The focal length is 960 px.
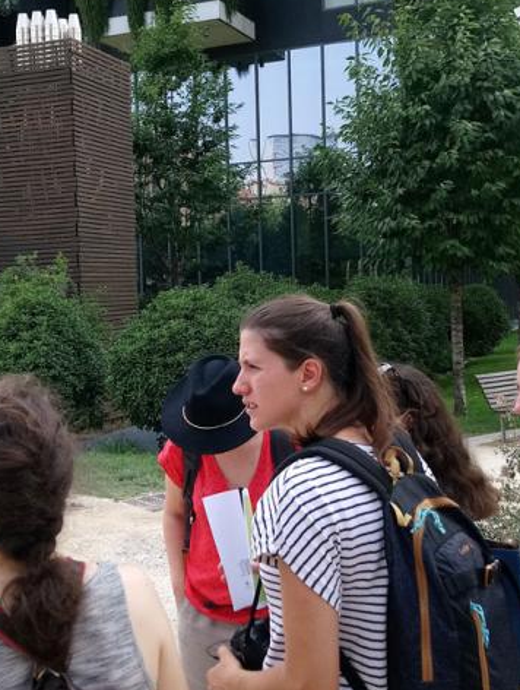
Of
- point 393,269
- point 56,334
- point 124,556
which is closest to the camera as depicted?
point 124,556

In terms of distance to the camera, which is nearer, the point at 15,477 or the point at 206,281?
the point at 15,477

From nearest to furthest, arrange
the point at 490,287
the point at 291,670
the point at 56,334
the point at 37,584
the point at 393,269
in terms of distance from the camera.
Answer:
the point at 37,584, the point at 291,670, the point at 56,334, the point at 393,269, the point at 490,287

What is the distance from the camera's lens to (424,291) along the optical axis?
60.2ft

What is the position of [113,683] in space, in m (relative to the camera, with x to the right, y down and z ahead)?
(-0.24, 0.54, 1.55)

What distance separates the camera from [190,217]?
1986cm

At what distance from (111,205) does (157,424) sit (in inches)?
172

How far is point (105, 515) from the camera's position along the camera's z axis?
8587 millimetres

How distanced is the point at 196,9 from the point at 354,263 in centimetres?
649

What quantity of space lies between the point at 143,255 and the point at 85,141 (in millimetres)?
7701

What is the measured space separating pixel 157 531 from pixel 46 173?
6316 mm

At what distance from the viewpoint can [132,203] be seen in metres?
14.8

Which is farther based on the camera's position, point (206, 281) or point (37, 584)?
point (206, 281)

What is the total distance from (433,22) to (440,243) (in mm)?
3201

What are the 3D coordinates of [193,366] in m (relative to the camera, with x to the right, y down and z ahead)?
(-0.22, 0.07, 3.16)

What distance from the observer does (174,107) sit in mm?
19180

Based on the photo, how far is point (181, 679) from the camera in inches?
69.1

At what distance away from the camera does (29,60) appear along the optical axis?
41.5ft

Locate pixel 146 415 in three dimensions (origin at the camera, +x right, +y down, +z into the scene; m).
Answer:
(-1.28, 0.79, 10.76)

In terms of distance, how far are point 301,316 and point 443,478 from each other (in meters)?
0.88

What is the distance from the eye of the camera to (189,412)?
10.1 feet

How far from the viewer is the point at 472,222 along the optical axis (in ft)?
45.1
